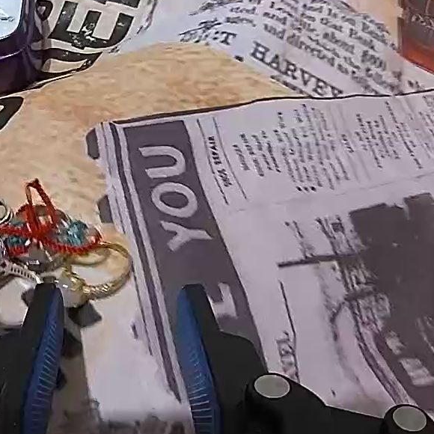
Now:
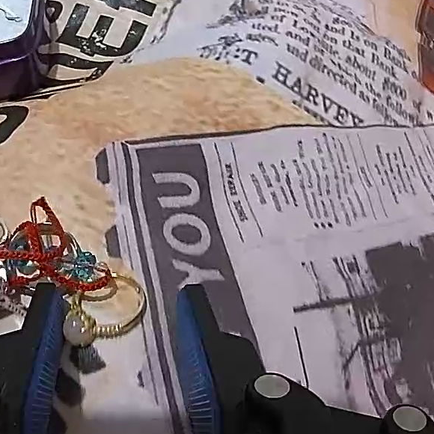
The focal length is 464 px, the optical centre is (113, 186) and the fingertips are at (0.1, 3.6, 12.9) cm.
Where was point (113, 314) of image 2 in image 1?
[107, 271]
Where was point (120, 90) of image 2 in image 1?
[107, 76]
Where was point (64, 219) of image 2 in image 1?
[59, 193]
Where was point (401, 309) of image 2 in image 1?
[388, 266]
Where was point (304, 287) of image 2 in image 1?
[288, 245]
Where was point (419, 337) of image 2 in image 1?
[408, 293]
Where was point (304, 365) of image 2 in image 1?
[291, 318]
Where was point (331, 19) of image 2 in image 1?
out of view
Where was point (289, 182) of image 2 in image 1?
[271, 150]
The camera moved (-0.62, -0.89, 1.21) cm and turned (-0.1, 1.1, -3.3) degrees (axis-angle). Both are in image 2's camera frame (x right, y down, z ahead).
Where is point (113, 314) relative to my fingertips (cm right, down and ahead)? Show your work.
In image 1: (107, 271)
Lens distortion: small
Without the rotation = (107, 271) rotated by (0.1, -1.1, 3.3) degrees = (93, 269)
Disparity in y = 269 - 314 = -45 px
Pixels from centre = 269 - 186 = 83 px
Depth = (focal length × move down - pixels from centre × move ahead) / disparity = (464 × (-0.89) - 83 × 1.21) / (-45) = (-412.96 - 100.43) / (-45) = -513.39 / (-45) = 11.4 cm
Right of the camera = (x - centre x) × depth / focal length = (113 - 113) × 11.4 / 464 = 0.0 cm
Down from the camera = (y - centre y) × depth / focal length = (314 - 186) × 11.4 / 464 = 3.1 cm
Offset = (right, down, depth) - fingertips = (0.0, 3.1, 11.4) - (0.1, 3.6, 12.9) = (-0.1, -0.5, -1.5) cm
If I closed now, would that point be between the fingertips? yes
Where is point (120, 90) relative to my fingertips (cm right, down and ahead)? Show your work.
In image 1: (107, 76)
Lens distortion: small
Without the rotation = (107, 76) rotated by (0.1, -1.1, 3.3) degrees = (104, 75)
Disparity in x = 104 - 120 = -16 px
Pixels from centre = 104 - 113 = -9 px
Depth = (focal length × move right - pixels from centre × move ahead) / disparity = (464 × (-0.62) - (-9) × 1.21) / (-16) = (-287.68 - (-10.89)) / (-16) = -276.79 / (-16) = 17.3 cm
Right of the camera = (x - centre x) × depth / focal length = (120 - 113) × 17.3 / 464 = 0.3 cm
Down from the camera = (y - centre y) × depth / focal length = (90 - 186) × 17.3 / 464 = -3.6 cm
Offset = (right, down, depth) - fingertips = (0.3, -3.6, 17.3) - (0.1, 3.6, 12.9) = (0.2, -7.2, 4.4) cm
If I closed now, would that point be between the fingertips? no
